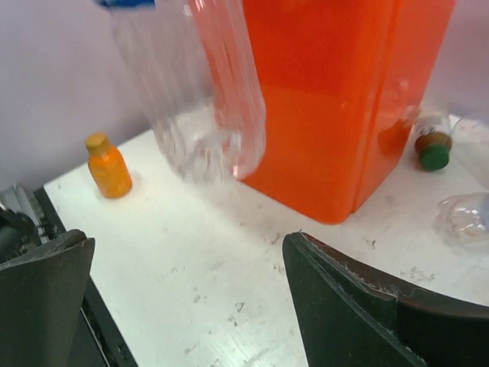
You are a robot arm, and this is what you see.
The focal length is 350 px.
Assess: is the orange bottle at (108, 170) too wide for a finger spread of 3.3 centimetres? Answer in JSON.
Answer: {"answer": true}
To sit in the horizontal centre of the image, should the orange bottle move right or left? Answer in JSON.
Answer: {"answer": "right"}
